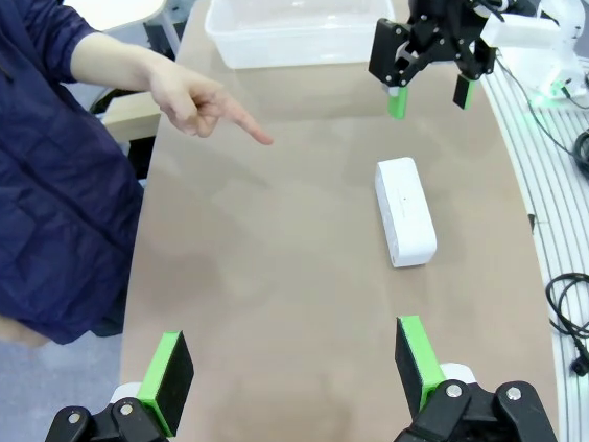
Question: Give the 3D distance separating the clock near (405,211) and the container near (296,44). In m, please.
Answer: 0.356 m

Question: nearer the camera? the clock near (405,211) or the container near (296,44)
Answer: the clock

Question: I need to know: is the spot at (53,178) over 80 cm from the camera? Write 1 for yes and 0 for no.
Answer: 0

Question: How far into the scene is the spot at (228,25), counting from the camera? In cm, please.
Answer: 67.5 cm

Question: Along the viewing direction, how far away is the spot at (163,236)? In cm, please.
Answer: 53.7 cm

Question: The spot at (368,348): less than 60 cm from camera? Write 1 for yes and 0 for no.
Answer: 1

